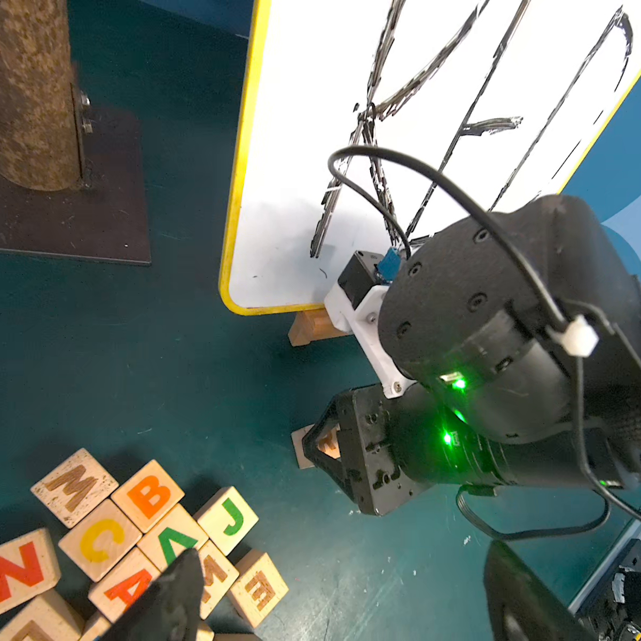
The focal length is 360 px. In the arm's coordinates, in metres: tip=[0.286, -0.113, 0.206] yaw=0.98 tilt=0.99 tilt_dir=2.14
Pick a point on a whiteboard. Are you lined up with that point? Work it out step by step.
Whiteboard: at (542, 72)
Where the gripper would land, going straight down: (206, 531)
Error right in the image ≈ 0.149 m
Error up in the image ≈ 0.273 m
Image right, in the arm's axes = (cos(yaw), sin(yaw)) = (cos(0.98), sin(0.98)) = (0.557, 0.830)
Image up, in the arm's axes = (-sin(yaw), cos(yaw)) = (-0.830, 0.557)
Move = error right × image right + error up × image up = 0.149 × (0.557, 0.830) + 0.273 × (-0.830, 0.557) = (-0.144, 0.276) m
Target = tip + move = (0.286, -0.113) + (-0.144, 0.276) = (0.142, 0.163) m
Distance to move = √((-0.144)² + 0.276²) = 0.311 m
Lined up (within 0.02 m)? 0.311 ≥ 0.02, so no
